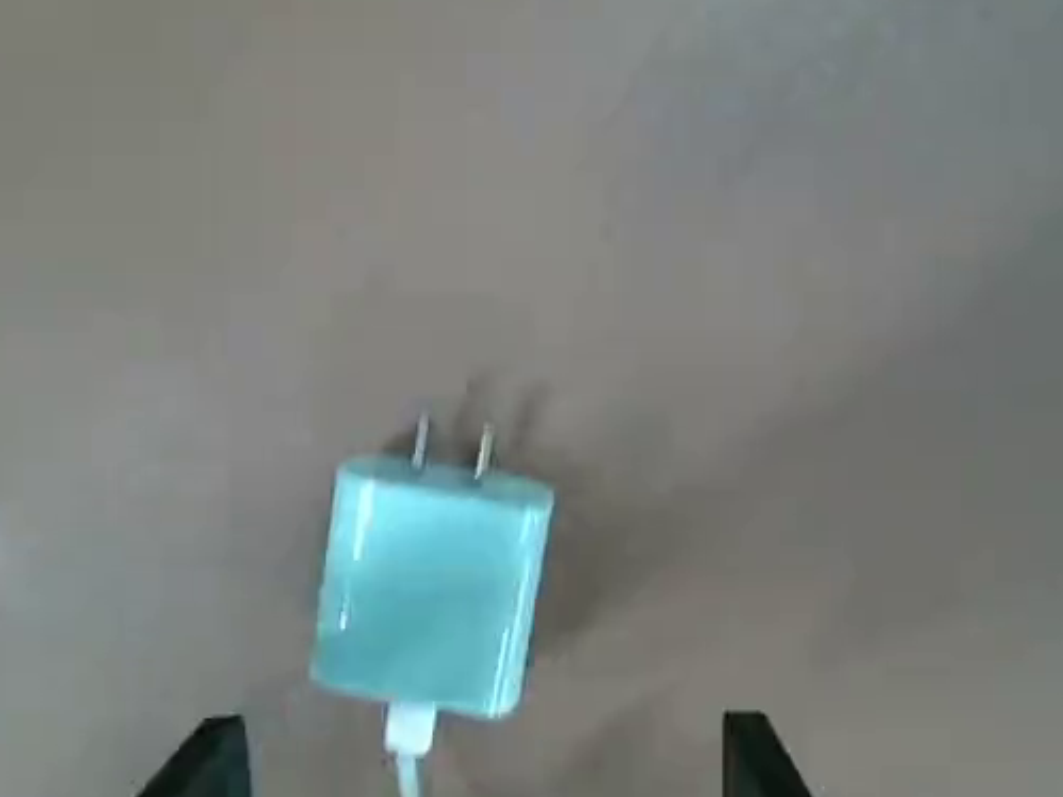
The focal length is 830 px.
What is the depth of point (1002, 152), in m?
0.168
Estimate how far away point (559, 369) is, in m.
0.177
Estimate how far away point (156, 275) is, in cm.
17.7
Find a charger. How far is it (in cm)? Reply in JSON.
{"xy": [433, 567], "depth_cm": 15.5}
